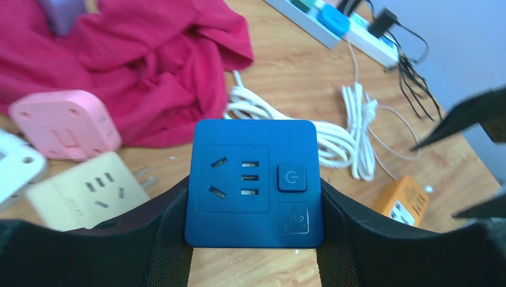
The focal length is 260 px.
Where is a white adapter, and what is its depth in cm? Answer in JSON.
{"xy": [86, 195], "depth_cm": 16.7}
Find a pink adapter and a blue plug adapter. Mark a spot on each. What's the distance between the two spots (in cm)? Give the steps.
Pink adapter: at (62, 119), depth: about 18.6 cm
Blue plug adapter: at (253, 209), depth: about 10.9 cm
Difference in the image plane: about 14.8 cm
Depth difference = 18.6 - 10.9 = 7.7 cm
Total distance = sqrt(difference in the image plane^2 + depth difference^2) = sqrt(14.8^2 + 7.7^2) = 16.7 cm
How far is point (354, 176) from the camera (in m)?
0.358
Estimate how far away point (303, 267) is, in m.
0.272
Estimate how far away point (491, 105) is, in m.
0.232
